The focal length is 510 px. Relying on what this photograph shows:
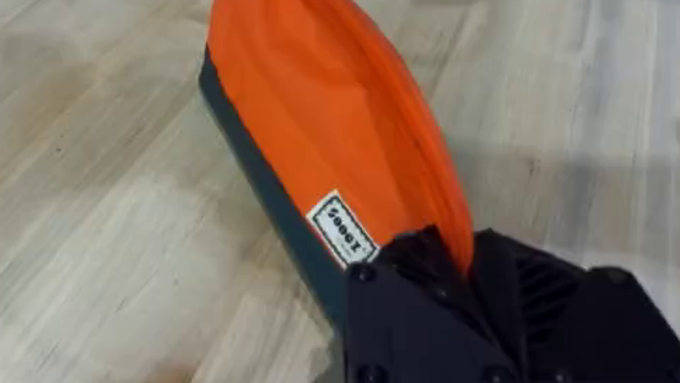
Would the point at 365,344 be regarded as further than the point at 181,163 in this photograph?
No

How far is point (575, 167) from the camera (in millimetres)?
323

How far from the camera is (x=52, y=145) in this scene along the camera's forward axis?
28.1 centimetres

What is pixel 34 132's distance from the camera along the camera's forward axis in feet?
0.933

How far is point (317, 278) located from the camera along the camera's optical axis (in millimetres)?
234

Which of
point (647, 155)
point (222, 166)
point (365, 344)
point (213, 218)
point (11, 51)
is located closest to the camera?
point (365, 344)

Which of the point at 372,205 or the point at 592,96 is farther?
the point at 592,96

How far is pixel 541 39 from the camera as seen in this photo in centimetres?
39.7

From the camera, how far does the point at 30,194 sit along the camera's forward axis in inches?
10.31

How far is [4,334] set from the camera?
220 mm

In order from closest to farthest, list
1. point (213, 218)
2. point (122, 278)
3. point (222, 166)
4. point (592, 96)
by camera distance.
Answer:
point (122, 278) < point (213, 218) < point (222, 166) < point (592, 96)

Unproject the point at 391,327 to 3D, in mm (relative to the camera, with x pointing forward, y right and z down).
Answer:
(137, 14, 37)

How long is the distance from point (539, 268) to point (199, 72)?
229 mm

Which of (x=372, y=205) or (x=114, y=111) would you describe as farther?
(x=114, y=111)

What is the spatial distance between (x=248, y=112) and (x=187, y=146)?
0.261ft

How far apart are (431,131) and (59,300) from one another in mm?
182

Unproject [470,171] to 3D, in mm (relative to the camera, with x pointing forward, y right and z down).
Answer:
(310, 79, -12)

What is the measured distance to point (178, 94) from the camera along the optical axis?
0.315 meters

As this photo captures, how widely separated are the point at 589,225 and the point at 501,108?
97 millimetres

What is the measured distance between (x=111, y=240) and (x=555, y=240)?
9.37 inches

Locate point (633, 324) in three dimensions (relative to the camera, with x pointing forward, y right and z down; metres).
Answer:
(0.139, 0.080, 0.036)

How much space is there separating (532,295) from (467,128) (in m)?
0.185

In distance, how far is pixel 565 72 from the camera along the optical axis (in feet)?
1.240
